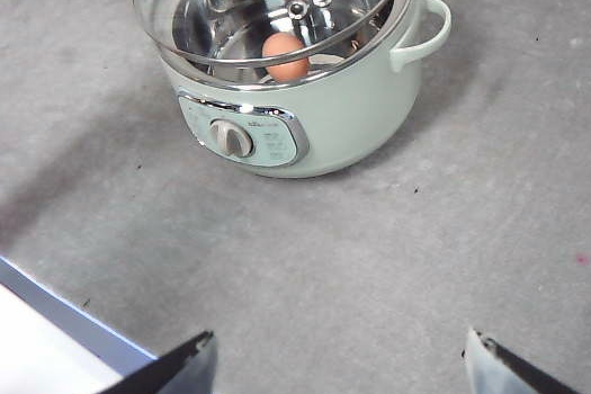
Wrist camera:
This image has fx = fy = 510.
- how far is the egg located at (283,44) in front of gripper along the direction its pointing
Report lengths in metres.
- 0.41 m
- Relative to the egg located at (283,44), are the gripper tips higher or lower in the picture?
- lower
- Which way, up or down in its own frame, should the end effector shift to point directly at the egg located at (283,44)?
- up
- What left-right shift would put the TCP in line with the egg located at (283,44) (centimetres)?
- 6 cm to the left
